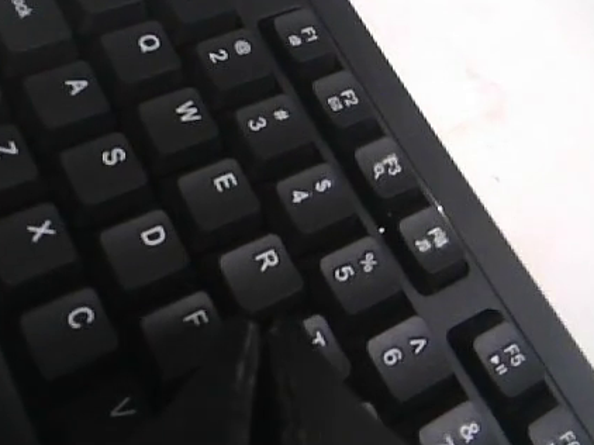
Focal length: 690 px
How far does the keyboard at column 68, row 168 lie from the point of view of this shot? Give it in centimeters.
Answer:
13.8 cm
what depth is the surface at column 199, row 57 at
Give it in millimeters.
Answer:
156 mm
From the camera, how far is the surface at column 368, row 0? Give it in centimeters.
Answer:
21.0 cm
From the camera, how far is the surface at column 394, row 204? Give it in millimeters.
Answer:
156 mm
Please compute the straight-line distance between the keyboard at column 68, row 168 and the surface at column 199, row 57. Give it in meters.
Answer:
0.040 m
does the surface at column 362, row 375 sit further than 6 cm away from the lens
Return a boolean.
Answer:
true
